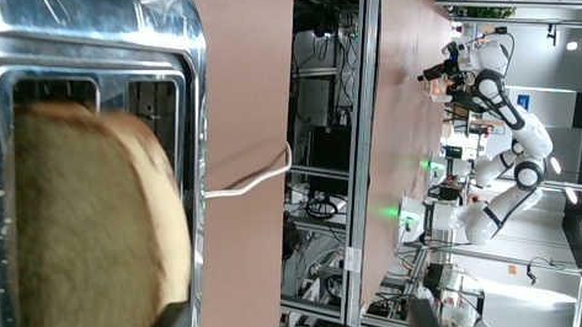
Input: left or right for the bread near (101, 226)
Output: Left
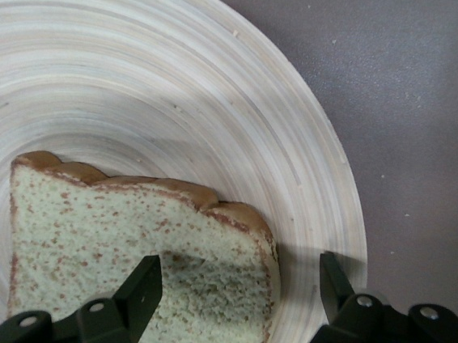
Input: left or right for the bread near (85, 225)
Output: Left
